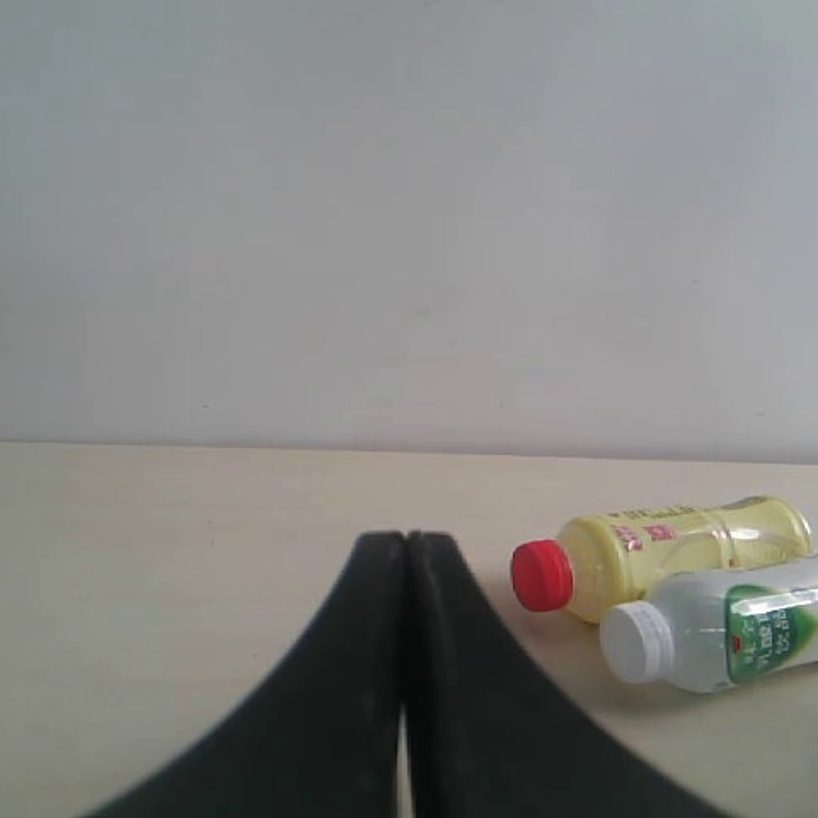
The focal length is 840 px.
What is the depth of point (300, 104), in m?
0.621
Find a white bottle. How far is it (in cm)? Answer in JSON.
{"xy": [708, 631], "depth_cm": 43.6}
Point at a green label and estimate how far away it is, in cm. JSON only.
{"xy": [769, 631], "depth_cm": 44.6}
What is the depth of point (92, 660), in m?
0.443
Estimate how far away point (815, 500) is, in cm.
71.2
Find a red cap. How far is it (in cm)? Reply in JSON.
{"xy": [541, 575], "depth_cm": 49.1}
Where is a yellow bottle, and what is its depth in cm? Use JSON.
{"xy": [602, 563], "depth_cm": 48.9}
